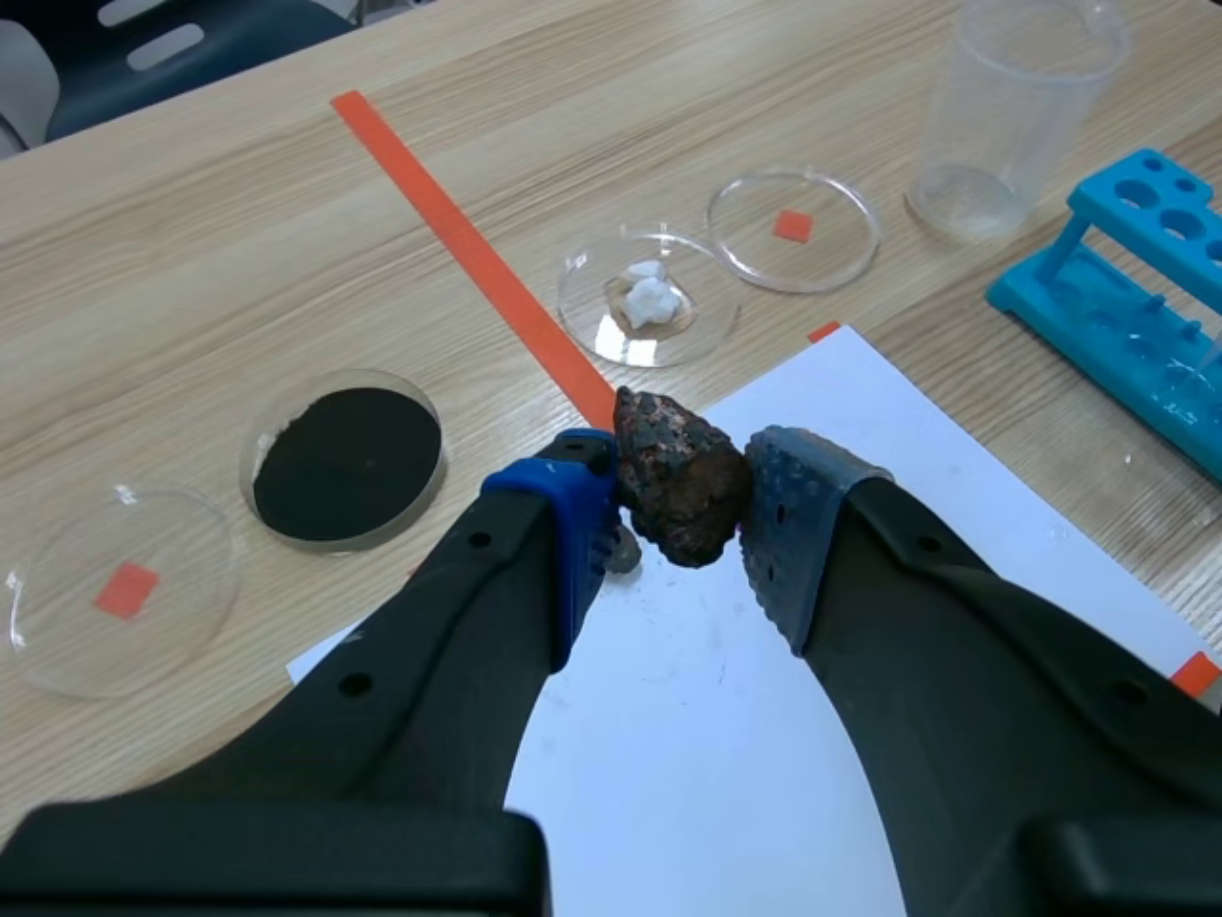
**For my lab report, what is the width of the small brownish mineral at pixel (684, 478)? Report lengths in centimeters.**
I'd say 2.5 cm.

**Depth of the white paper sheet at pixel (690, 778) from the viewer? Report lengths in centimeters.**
The camera is 26.5 cm from the white paper sheet at pixel (690, 778).

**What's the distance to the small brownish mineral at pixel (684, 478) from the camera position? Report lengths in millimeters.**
About 127 mm.

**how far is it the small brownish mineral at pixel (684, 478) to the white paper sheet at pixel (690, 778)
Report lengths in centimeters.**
~17.5 cm

